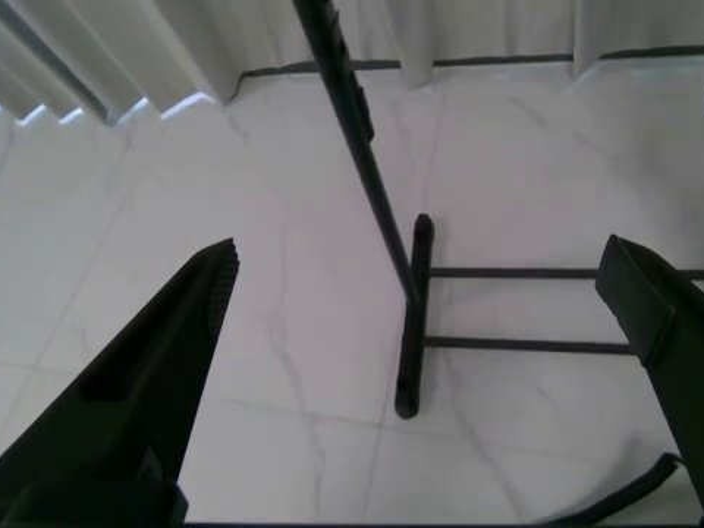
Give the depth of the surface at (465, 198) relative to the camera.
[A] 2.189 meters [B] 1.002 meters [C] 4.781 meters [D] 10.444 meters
B
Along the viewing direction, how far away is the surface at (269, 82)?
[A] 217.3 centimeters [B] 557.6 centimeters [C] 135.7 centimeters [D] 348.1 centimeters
C
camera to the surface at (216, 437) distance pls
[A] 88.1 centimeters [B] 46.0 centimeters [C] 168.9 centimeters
A
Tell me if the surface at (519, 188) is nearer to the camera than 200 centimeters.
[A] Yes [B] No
A
